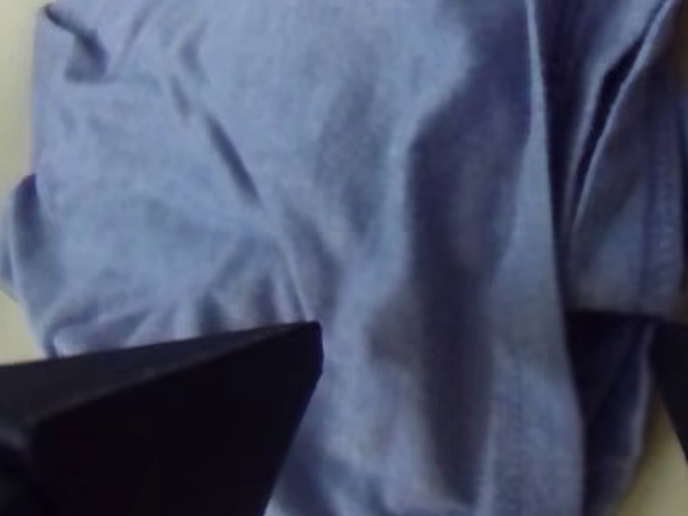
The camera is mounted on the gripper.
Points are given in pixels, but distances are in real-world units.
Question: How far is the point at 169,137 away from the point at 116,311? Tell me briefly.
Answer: Close to 59 mm.

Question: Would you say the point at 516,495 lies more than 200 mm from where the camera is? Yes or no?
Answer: no

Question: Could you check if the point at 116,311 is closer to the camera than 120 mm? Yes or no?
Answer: no

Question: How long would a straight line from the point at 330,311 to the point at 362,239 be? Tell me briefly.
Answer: ~19 mm

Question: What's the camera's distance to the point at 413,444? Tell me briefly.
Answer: 122 mm.

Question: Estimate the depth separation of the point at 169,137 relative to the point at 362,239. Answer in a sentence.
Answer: The point at 169,137 sits 62 mm further back.

